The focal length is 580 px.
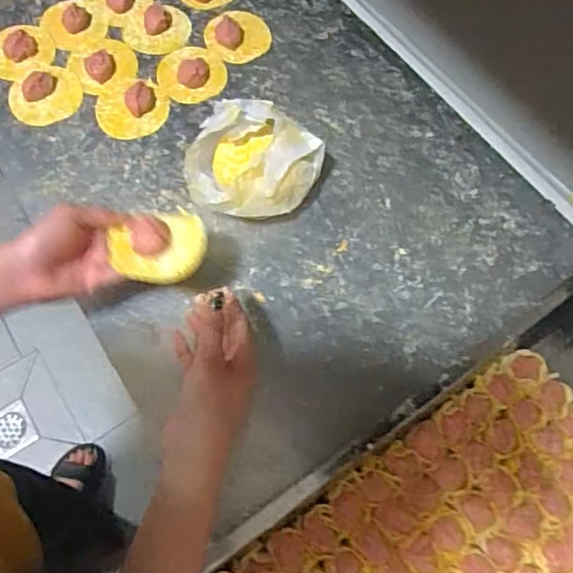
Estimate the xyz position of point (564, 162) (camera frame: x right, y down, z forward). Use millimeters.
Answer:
(326, -149, 701)

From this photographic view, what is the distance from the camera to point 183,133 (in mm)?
644

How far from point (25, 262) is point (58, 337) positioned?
95.7 centimetres

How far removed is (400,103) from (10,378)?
1063 mm

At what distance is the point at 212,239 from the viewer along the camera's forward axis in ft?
1.99

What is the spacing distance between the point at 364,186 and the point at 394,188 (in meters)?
0.03

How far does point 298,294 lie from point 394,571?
24.0 centimetres

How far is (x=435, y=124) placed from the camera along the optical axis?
675 mm

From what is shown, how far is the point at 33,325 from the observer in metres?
1.33

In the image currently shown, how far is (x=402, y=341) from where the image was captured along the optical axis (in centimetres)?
58.9

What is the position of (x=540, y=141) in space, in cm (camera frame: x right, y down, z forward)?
(30.7, -17.8, 71.5)

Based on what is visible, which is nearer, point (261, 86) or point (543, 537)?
point (543, 537)

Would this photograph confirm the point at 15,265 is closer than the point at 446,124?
Yes

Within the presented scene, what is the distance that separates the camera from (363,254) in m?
0.62

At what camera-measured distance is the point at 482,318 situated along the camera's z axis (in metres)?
0.60

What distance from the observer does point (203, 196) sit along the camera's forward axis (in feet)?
1.86

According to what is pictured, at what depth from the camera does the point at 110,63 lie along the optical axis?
2.148ft

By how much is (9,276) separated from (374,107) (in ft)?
1.48

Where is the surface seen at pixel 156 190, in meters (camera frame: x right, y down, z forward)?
(-0.142, -0.105, 0.618)

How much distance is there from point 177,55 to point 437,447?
508 mm

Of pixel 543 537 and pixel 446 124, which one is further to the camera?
pixel 446 124

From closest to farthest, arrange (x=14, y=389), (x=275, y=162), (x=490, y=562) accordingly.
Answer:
(x=490, y=562)
(x=275, y=162)
(x=14, y=389)

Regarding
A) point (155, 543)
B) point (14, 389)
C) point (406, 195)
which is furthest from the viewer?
point (14, 389)
